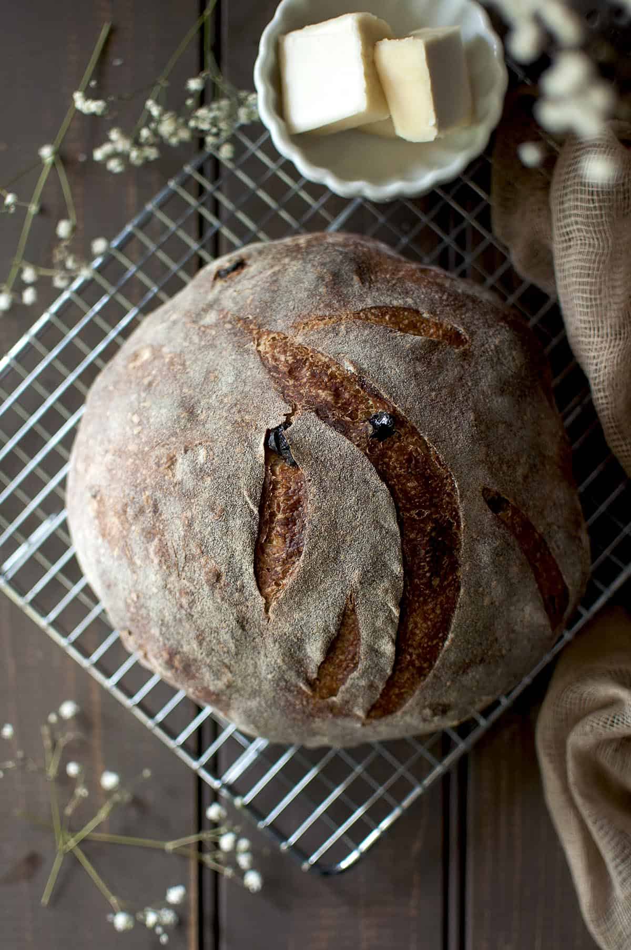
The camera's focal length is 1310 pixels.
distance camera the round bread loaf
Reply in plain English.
Close to 0.500 m.
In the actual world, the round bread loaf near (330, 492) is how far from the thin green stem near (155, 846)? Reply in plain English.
Around 0.244 m, point to point.
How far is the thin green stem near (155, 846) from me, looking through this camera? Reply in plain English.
Somewhere near 0.646 m.
